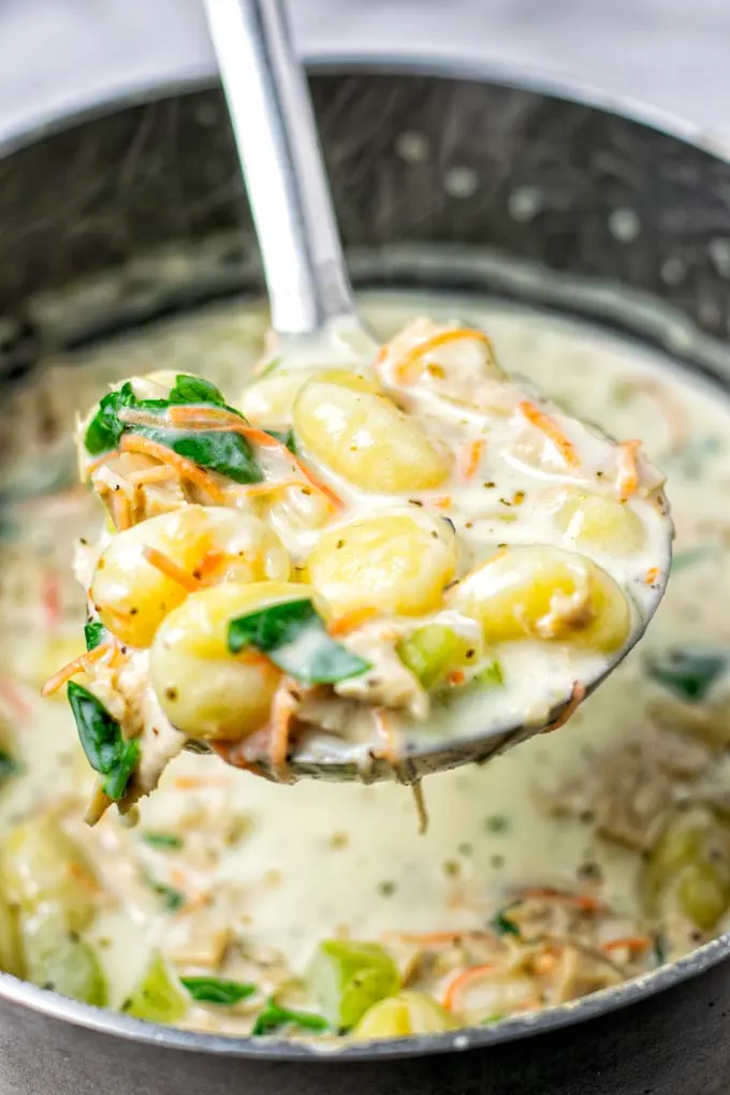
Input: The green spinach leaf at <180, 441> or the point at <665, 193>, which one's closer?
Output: The green spinach leaf at <180, 441>
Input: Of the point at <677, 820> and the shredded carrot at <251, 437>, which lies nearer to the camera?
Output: The shredded carrot at <251, 437>
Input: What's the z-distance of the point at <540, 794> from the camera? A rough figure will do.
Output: 42 centimeters
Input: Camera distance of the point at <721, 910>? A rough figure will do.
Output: 39 centimeters
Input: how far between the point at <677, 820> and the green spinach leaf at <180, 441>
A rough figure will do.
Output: 12 centimeters
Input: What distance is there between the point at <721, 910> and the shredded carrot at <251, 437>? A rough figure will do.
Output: 12 centimeters
